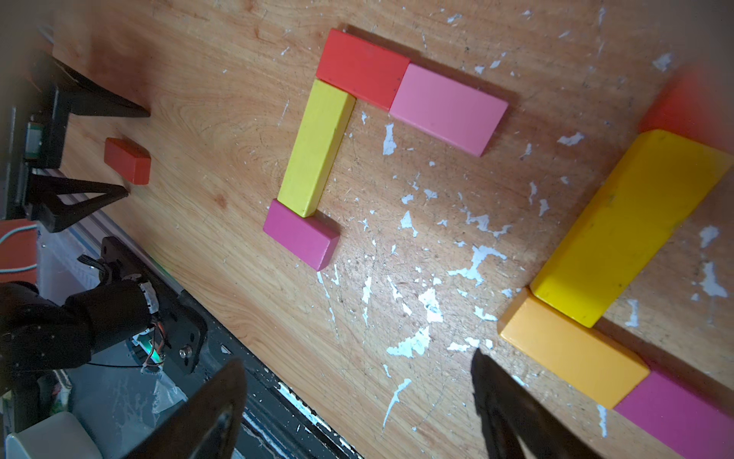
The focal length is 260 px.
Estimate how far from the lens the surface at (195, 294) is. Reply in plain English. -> The surface at (195, 294) appears at a camera distance of 0.287 meters.
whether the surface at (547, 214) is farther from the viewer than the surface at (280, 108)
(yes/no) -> No.
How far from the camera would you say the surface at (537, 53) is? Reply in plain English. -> From the lens, the surface at (537, 53) is about 0.140 meters away.
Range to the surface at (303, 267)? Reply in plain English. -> The surface at (303, 267) sits 0.222 meters from the camera.
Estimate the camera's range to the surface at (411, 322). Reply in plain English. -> From the viewpoint of this photo, the surface at (411, 322) is 0.189 meters away.
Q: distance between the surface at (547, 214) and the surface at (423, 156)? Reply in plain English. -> The estimated distance from the surface at (423, 156) to the surface at (547, 214) is 0.078 meters.
